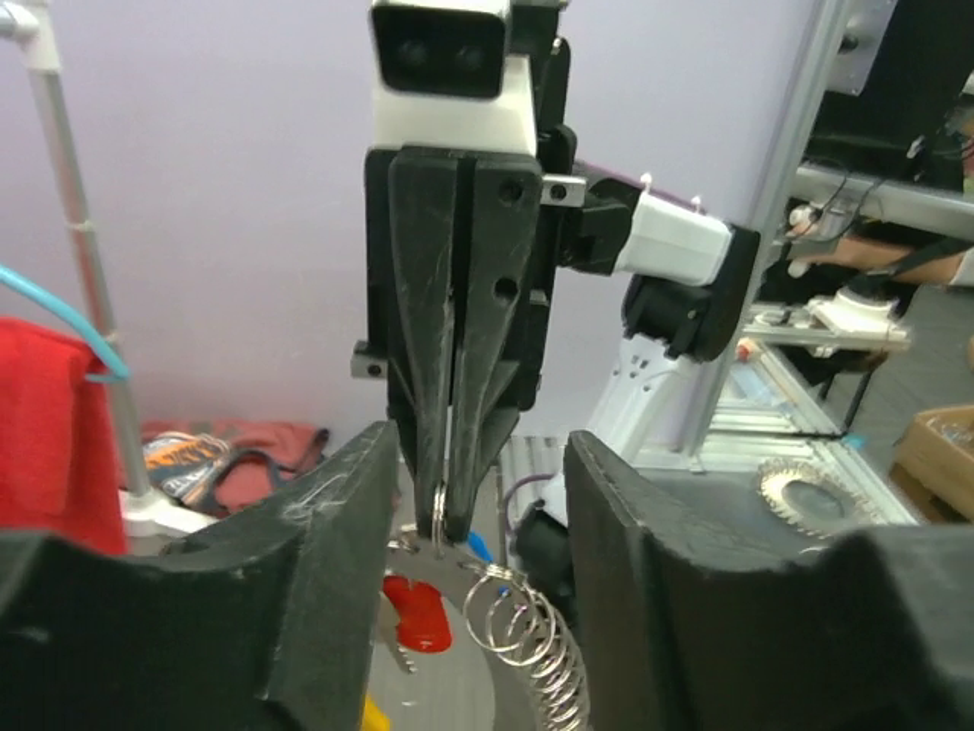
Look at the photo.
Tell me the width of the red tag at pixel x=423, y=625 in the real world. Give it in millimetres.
13
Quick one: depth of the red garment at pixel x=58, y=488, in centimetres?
40.1
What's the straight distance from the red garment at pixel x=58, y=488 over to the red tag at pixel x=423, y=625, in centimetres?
35.3
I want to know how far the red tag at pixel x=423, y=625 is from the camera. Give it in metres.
0.177
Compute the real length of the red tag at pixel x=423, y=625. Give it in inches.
0.9
